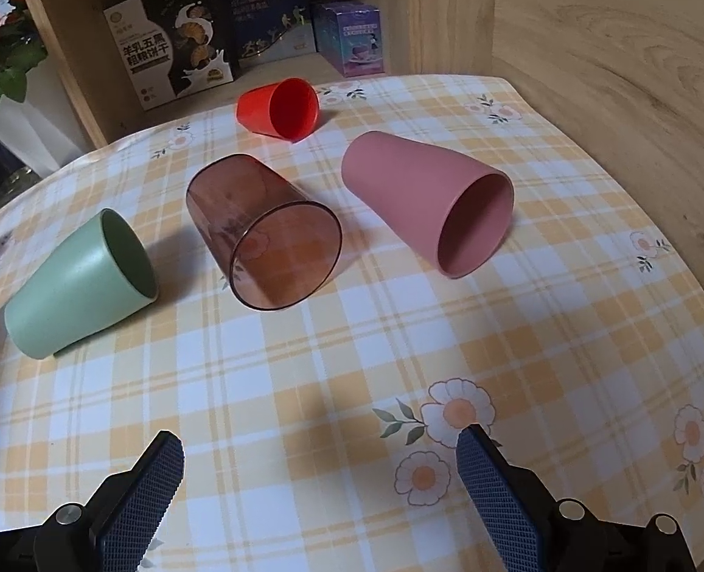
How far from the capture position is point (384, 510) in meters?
0.151

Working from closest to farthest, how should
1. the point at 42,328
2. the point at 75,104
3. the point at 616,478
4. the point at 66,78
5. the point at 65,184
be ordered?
the point at 616,478, the point at 42,328, the point at 66,78, the point at 75,104, the point at 65,184

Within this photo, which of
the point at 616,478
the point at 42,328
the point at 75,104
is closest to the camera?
the point at 616,478

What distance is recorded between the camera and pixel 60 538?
0.046 metres

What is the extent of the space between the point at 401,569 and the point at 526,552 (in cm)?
10.1

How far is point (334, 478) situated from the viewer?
0.162 m

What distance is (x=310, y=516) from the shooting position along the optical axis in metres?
0.150

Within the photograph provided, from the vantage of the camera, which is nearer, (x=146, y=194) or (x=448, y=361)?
(x=448, y=361)

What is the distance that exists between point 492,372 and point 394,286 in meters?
0.079

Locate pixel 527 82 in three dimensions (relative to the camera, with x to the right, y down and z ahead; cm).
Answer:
(23.3, -27.4, 40.6)

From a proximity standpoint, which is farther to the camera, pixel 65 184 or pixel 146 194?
pixel 65 184

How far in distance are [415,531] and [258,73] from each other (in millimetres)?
695

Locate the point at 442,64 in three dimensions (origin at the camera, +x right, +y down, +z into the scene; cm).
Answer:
(13.1, -31.3, 45.2)

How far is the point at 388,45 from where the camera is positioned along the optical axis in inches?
18.98

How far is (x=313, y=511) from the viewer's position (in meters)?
0.152

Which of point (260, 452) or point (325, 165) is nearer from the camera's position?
point (260, 452)

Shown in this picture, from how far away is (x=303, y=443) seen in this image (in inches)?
6.84

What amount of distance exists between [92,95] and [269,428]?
471mm

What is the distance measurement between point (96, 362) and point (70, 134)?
0.383 meters

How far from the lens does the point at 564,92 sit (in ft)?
1.138

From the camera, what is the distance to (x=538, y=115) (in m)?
0.400

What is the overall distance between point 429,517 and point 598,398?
0.121 meters

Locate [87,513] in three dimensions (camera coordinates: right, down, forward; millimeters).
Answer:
(-58, 49, 57)
